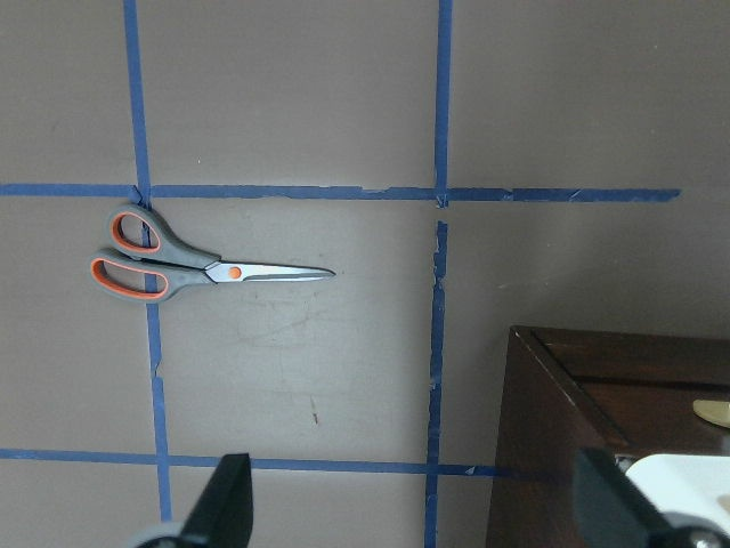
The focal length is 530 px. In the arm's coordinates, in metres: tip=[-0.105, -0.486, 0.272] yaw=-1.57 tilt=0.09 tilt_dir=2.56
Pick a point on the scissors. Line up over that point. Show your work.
Scissors: pixel (178, 265)
Where the gripper would land: (400, 284)
Offset right in the picture ~ -0.184 m
Offset up in the picture ~ 0.017 m
Picture right, in the arm's axes = (cos(yaw), sin(yaw)) = (cos(-1.57), sin(-1.57)) = (0.001, -1.000)
Picture up, in the arm's axes = (-sin(yaw), cos(yaw)) = (1.000, 0.001)
Move = offset right * picture right + offset up * picture up = -0.184 * (0.001, -1.000) + 0.017 * (1.000, 0.001) = (0.017, 0.184) m
Target = tip + move = (-0.105, -0.486) + (0.017, 0.184) = (-0.088, -0.302) m
Distance to move = sqrt(0.017**2 + 0.184**2) = 0.185 m
Lined up already (within 0.02 m)? 0.185 >= 0.02, so no
